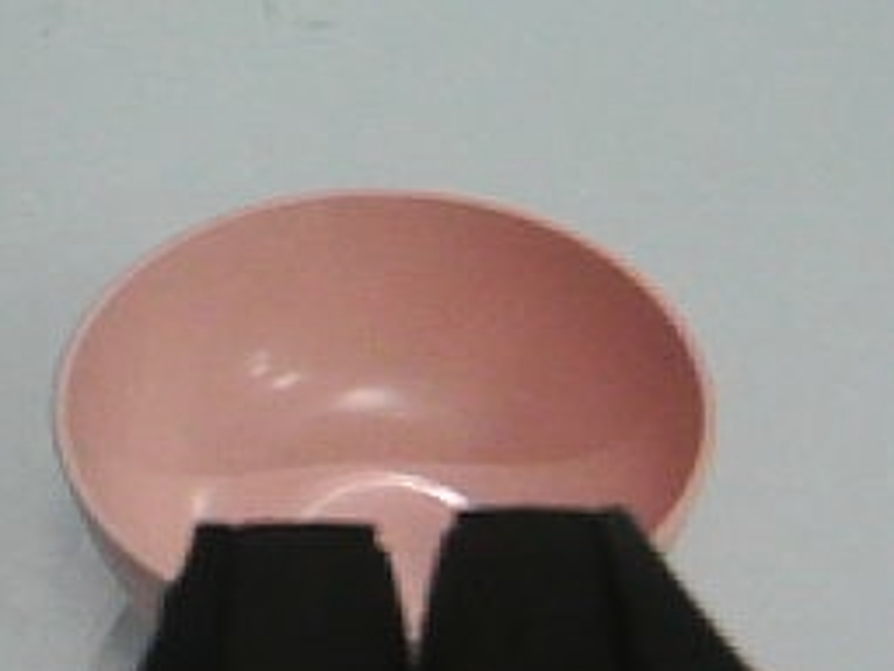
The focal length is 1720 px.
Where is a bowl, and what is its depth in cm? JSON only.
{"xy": [385, 375], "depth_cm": 41.0}
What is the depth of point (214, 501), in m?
0.385
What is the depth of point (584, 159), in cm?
52.0
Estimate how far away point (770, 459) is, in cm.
41.7
